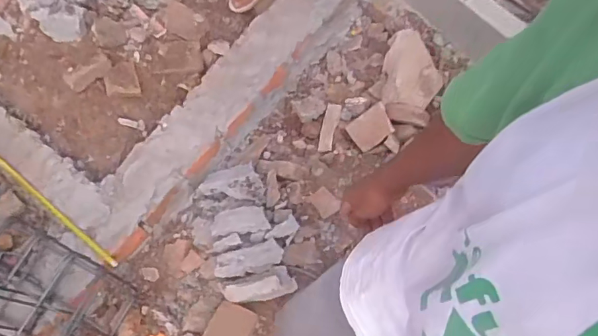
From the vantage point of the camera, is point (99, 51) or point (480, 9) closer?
point (480, 9)

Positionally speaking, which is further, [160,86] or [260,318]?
[160,86]

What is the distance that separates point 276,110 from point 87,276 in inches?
29.78

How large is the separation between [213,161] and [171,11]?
0.54m

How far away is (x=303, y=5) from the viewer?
1.66m

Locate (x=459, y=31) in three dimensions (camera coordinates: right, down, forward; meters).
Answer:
(0.493, -0.418, 1.517)

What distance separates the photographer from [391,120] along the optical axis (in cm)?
140.5

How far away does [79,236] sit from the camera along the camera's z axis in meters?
1.41

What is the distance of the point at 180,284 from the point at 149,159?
1.294 feet

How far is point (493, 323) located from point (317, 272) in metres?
1.04

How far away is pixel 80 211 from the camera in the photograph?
4.640 ft

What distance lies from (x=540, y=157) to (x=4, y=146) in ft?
5.57

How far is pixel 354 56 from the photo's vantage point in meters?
1.61

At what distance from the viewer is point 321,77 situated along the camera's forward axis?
1.62 meters

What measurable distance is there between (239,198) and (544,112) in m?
1.18

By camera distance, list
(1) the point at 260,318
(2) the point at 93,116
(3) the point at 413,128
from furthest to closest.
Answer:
(2) the point at 93,116
(3) the point at 413,128
(1) the point at 260,318

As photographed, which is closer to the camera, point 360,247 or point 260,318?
point 360,247

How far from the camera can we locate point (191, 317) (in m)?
1.21

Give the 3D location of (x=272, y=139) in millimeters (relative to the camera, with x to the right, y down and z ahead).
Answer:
(-84, -88, 1502)

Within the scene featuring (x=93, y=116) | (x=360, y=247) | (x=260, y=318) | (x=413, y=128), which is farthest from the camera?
(x=93, y=116)

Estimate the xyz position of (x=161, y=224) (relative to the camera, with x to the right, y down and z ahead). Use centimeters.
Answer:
(-42.3, 17.4, 146.0)

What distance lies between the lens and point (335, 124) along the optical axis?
149.7 centimetres

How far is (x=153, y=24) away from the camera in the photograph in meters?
1.64
